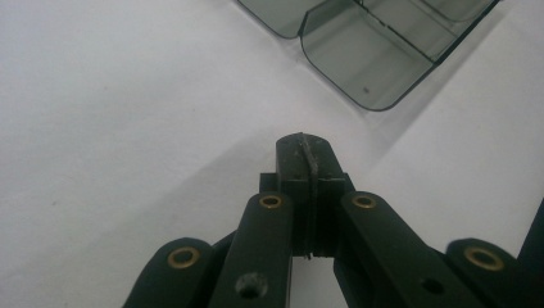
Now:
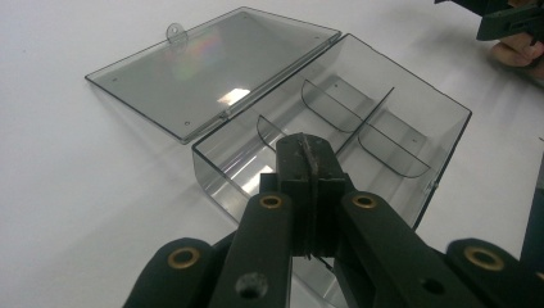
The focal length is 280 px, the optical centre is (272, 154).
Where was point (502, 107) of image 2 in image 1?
out of view
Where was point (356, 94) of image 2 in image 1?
out of view
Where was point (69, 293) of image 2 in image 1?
[82, 57]
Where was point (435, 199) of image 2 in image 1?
[487, 51]
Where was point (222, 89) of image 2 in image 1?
out of view
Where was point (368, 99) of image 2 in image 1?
out of view
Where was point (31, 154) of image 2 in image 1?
out of view
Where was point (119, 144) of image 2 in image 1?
out of view
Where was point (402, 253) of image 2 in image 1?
on the gripper
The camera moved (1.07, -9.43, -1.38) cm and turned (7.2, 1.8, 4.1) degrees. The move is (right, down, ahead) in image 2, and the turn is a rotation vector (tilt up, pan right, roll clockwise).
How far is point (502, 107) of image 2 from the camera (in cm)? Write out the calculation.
Match in image 1: out of view, so can't triangulate
Depth ≈ 31.2 cm
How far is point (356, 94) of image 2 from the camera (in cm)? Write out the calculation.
Match in image 1: out of view, so can't triangulate
Depth ≈ 27.3 cm
